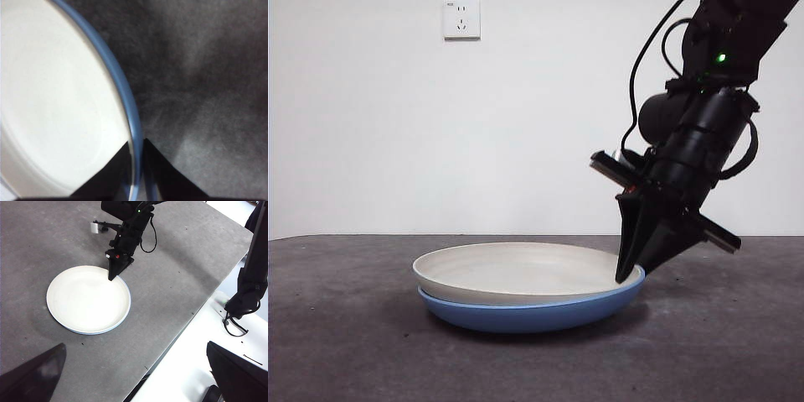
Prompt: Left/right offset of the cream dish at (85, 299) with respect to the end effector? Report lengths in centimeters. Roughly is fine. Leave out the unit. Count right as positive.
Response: -14

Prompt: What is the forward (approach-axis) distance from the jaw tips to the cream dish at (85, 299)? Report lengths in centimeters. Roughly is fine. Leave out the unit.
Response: 38

